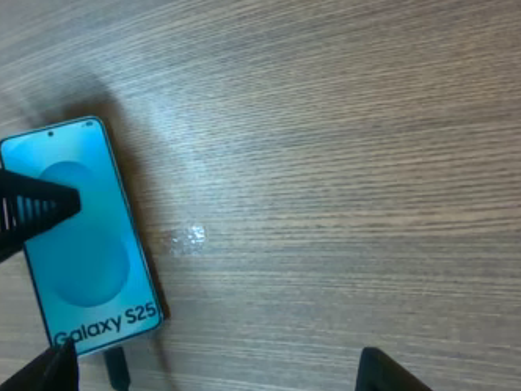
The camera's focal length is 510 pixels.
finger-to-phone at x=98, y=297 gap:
9.1 inches
